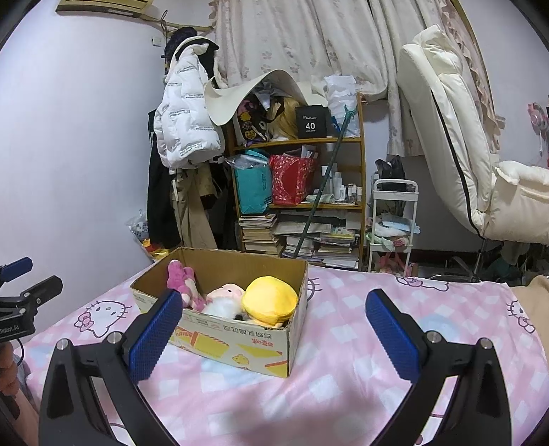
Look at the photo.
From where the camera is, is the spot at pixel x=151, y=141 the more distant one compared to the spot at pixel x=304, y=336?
yes
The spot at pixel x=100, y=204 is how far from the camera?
93.7 cm
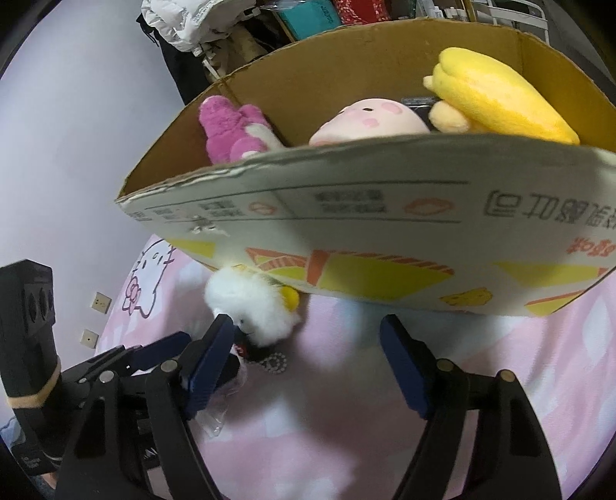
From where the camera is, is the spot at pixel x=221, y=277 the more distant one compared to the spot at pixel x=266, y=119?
no
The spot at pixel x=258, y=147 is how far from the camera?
13.2 cm
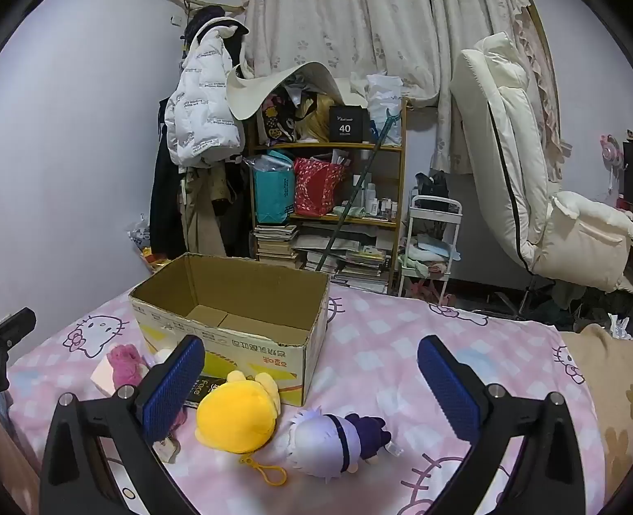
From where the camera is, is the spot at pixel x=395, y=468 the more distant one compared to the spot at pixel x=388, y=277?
no
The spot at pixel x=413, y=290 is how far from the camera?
110.7 cm
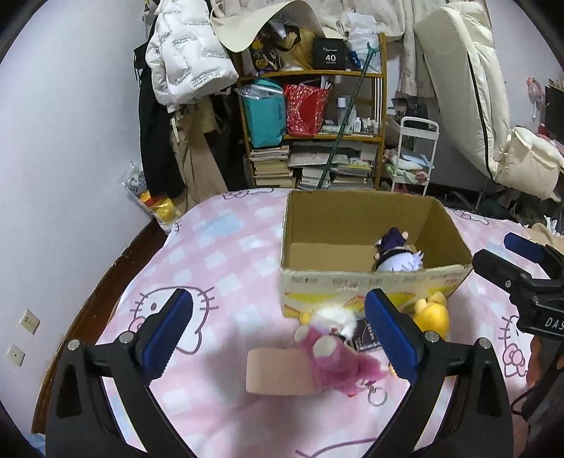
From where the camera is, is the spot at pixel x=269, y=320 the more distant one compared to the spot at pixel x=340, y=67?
no
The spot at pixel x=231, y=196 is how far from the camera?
57.2 cm
